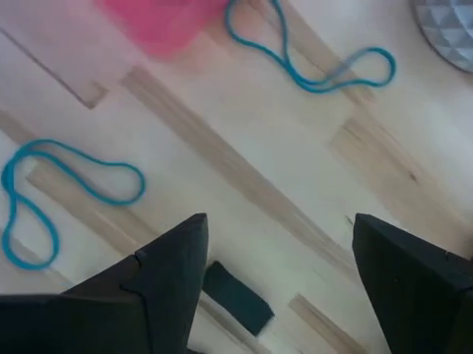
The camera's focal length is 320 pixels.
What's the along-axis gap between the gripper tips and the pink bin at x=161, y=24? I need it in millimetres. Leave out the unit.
134
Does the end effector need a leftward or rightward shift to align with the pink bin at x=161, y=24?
left
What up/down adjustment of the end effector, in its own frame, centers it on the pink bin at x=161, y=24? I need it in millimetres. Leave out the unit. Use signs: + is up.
76
